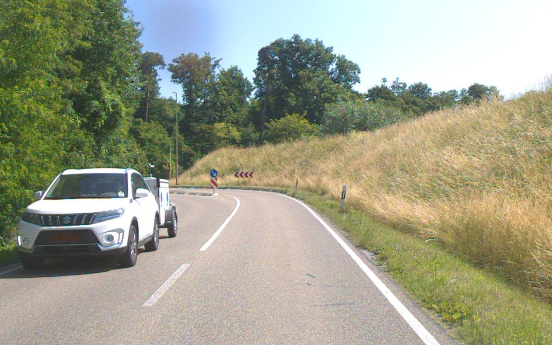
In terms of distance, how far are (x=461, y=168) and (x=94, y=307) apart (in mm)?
14590

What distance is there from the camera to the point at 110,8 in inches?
1249

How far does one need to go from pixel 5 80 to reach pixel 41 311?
42.6 ft

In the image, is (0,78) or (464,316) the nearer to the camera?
(464,316)

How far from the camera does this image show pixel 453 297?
7.84m

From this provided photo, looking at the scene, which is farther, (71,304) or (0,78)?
(0,78)

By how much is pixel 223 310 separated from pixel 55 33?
14801 millimetres

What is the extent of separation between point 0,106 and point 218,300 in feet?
33.9

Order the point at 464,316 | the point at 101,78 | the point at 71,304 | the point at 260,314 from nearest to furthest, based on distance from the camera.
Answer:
1. the point at 464,316
2. the point at 260,314
3. the point at 71,304
4. the point at 101,78

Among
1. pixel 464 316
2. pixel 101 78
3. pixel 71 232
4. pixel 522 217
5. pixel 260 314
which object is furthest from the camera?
pixel 101 78

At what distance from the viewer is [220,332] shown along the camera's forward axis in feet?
22.3

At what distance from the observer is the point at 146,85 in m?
47.9

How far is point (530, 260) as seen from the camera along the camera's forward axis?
1031cm

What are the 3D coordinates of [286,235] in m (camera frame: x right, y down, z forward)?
(0.26, 1.44, 16.87)

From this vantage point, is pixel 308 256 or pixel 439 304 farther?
pixel 308 256

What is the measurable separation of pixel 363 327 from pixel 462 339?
1.00 metres

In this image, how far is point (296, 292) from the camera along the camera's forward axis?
8.93 metres

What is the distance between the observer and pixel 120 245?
38.7 ft

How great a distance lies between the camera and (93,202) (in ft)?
39.9

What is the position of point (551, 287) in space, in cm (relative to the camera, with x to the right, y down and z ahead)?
(351, 140, 888)

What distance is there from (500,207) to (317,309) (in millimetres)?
5404

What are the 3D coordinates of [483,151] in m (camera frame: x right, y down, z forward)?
(6.35, -0.62, 21.34)

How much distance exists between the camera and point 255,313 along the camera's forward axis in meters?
7.60
